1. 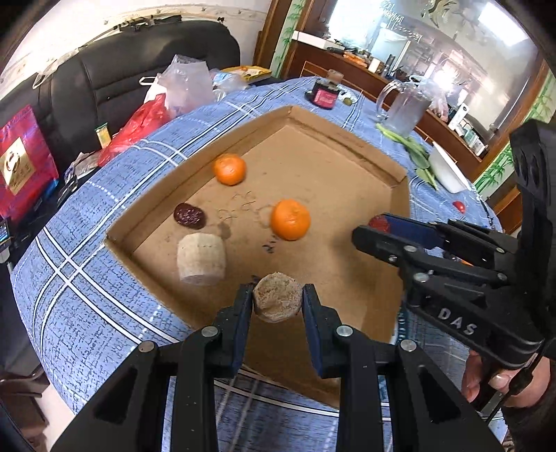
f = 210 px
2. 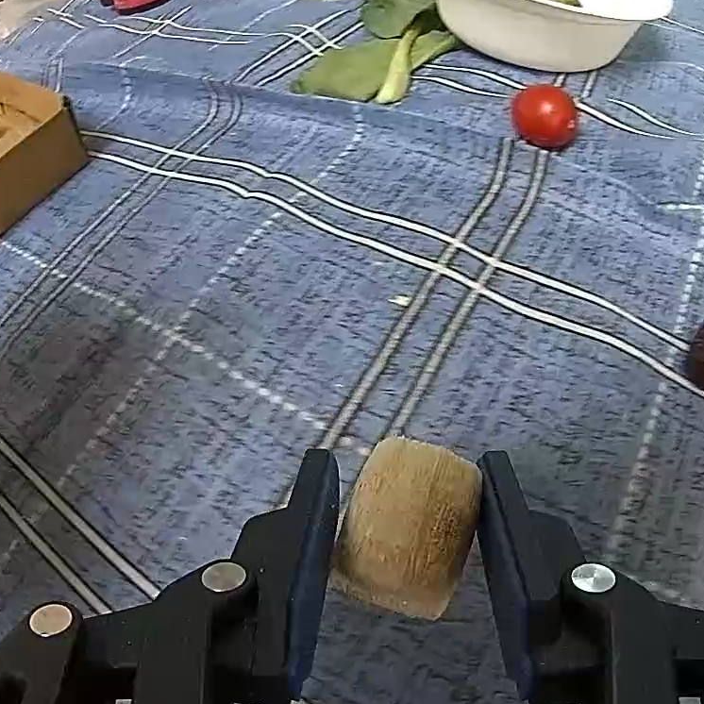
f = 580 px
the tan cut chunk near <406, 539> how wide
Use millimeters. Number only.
25
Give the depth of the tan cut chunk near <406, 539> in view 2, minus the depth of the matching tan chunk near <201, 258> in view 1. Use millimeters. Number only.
-27
